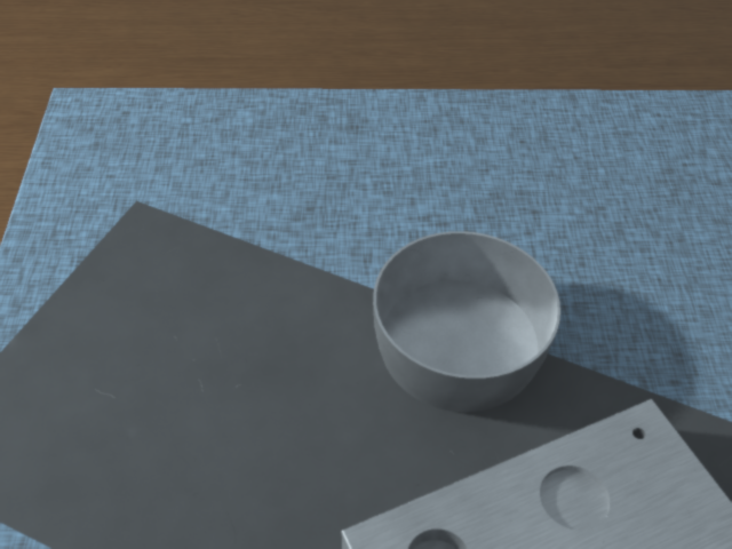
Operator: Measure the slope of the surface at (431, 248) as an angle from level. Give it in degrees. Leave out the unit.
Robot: 87
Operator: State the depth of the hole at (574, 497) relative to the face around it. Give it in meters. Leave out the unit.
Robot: 0.004
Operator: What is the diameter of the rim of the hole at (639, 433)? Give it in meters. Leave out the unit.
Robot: 0.007
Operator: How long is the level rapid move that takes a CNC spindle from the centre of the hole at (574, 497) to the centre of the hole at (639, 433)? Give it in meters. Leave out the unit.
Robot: 0.051
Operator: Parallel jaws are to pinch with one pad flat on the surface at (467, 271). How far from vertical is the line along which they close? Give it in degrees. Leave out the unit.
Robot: 79
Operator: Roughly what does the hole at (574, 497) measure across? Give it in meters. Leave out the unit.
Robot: 0.033
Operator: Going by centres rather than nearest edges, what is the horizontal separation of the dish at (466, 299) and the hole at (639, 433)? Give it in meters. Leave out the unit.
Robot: 0.110
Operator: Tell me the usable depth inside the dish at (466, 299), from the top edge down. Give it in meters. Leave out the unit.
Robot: 0.037
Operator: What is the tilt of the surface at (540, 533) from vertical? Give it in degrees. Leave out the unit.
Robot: 90
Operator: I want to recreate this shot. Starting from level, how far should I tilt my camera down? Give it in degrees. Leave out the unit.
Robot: 50
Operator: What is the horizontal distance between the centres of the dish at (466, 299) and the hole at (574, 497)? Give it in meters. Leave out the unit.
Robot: 0.117
